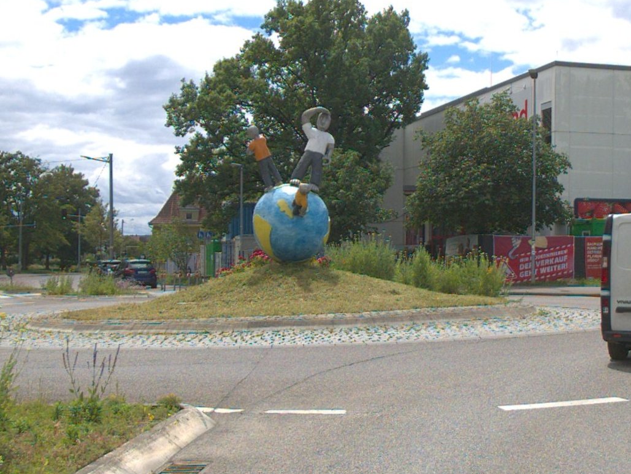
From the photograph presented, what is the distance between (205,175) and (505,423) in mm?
54258

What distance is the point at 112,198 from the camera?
2827 inches

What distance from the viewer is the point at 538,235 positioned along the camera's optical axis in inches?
1960

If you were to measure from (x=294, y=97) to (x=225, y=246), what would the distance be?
58.5 feet

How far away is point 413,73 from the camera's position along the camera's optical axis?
5826 cm

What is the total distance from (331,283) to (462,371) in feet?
31.6

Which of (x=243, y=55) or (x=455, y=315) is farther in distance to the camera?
(x=243, y=55)

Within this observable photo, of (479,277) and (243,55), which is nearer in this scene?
(479,277)

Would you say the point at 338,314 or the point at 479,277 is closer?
the point at 338,314

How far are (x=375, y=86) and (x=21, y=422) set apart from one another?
175 ft

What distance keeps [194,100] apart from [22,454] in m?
52.8

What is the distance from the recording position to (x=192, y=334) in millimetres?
17531

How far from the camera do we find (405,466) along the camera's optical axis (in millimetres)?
7077

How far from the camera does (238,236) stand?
220 ft

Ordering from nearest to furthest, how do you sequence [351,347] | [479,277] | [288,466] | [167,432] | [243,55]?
[288,466] → [167,432] → [351,347] → [479,277] → [243,55]

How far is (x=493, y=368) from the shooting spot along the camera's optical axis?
1247 centimetres

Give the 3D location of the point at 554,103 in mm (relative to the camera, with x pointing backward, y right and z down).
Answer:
(-48266, 11717, -6265)

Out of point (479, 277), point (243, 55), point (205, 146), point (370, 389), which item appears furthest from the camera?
point (243, 55)

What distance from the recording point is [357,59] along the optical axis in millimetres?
55528

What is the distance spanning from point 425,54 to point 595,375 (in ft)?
165

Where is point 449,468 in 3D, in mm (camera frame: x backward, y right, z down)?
(-6950, 946, 1561)

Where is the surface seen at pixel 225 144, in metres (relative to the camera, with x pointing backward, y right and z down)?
(-60.39, -5.37, -5.32)

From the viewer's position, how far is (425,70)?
60291 mm
